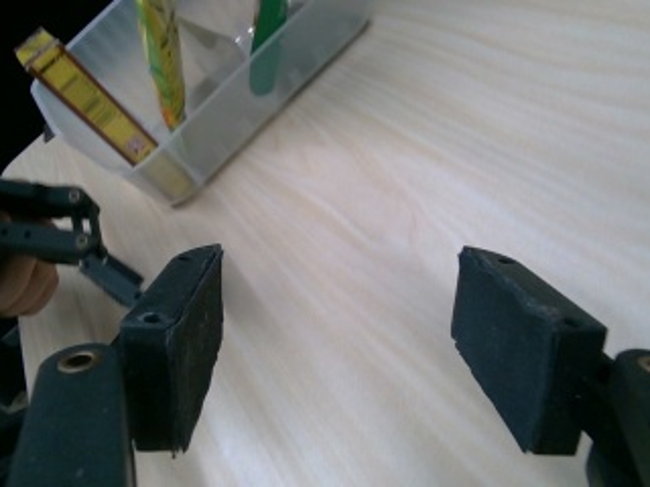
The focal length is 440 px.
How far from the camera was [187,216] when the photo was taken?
12.10 inches

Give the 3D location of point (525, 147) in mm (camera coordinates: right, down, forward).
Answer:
(99, -48, 225)

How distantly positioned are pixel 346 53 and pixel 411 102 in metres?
0.087

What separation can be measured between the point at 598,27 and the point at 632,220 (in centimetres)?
12.6

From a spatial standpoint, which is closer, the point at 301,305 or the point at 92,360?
the point at 92,360

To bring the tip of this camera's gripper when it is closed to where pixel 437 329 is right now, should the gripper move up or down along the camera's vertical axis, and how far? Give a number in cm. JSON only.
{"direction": "down", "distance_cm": 3.0}

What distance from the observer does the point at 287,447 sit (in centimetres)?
19.2

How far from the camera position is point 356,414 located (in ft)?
0.614

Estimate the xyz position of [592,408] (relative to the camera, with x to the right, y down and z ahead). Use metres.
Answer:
(0.040, 0.025, 0.069)

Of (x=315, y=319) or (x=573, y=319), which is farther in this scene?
(x=315, y=319)

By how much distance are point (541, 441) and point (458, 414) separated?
4.09 inches

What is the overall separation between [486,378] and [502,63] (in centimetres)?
22.6

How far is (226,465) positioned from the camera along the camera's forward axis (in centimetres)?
19.8

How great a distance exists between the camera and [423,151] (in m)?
0.251

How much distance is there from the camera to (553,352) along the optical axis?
0.232 feet

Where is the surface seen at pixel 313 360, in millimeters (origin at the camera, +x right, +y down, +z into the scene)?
(-6, 55, 209)

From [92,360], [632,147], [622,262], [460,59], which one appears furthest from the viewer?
[460,59]

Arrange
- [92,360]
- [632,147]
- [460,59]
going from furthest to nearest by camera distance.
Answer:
[460,59], [632,147], [92,360]

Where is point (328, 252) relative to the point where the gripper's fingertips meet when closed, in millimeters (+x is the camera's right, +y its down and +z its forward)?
(0, -2, 127)

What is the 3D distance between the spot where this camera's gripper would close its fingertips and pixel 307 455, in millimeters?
112

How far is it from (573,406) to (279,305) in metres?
0.174

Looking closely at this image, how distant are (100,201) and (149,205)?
2.70 inches

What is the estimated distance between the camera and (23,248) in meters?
0.185

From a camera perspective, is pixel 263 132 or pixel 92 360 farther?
pixel 263 132

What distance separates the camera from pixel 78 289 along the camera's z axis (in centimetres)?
32.0

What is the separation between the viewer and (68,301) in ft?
1.040

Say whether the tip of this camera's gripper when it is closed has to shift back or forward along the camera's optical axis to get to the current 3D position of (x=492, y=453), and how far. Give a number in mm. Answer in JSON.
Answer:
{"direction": "forward", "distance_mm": 48}
